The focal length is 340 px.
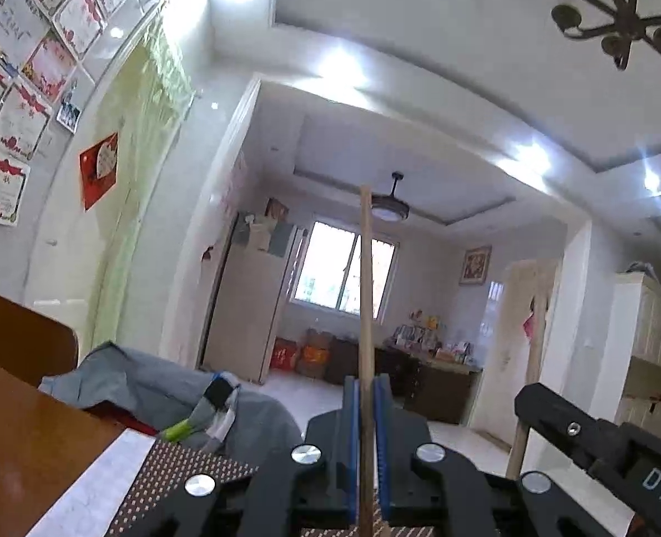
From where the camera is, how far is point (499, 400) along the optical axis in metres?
3.145

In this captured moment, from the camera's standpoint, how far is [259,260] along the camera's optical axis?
362.5cm

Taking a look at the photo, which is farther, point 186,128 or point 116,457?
point 186,128

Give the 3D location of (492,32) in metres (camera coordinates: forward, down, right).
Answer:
(1.430, -1.368, 0.855)

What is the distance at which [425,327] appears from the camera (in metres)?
4.563

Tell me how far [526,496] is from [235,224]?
3.751 m

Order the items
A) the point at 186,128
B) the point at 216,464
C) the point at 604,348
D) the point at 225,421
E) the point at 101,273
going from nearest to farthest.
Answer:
the point at 216,464 → the point at 225,421 → the point at 101,273 → the point at 186,128 → the point at 604,348

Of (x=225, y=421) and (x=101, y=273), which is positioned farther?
(x=101, y=273)

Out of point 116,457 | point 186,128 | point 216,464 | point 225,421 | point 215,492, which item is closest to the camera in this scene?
point 215,492

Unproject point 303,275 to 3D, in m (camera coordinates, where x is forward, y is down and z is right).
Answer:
(4.541, 0.090, -0.354)

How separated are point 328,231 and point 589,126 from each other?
3.461 metres

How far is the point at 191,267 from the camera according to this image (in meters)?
2.177

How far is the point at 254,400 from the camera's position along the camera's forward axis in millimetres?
592

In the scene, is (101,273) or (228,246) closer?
(101,273)

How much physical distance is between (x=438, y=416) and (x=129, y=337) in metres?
3.211

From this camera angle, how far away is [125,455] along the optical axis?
1.159 ft

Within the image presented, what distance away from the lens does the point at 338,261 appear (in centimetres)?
464.2

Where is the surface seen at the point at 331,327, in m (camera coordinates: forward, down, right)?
(4.460, 0.775, 0.004)

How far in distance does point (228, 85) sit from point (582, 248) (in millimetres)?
3271

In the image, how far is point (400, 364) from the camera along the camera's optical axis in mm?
4205

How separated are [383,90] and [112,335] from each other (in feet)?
8.027

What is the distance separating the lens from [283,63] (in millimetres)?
2144

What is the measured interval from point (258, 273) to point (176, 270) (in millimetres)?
1677
